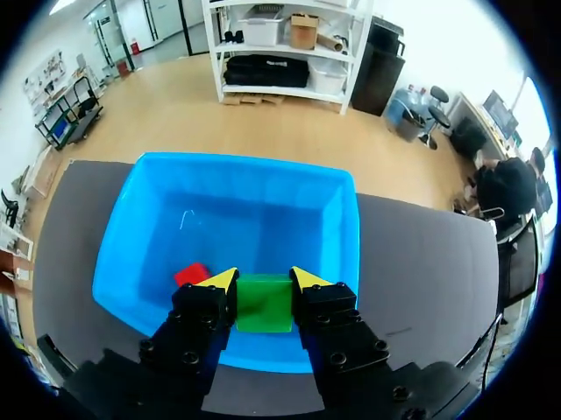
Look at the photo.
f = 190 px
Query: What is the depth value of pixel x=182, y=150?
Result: Approx. 120.4 centimeters.
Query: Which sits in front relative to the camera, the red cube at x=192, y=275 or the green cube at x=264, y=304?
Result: The green cube.
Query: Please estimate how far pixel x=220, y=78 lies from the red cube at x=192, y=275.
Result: Approx. 164.6 centimeters.
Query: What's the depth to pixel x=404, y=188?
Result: Approx. 108.8 centimeters.
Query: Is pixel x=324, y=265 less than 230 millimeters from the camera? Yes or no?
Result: Yes.
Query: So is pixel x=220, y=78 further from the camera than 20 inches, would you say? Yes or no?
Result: Yes.
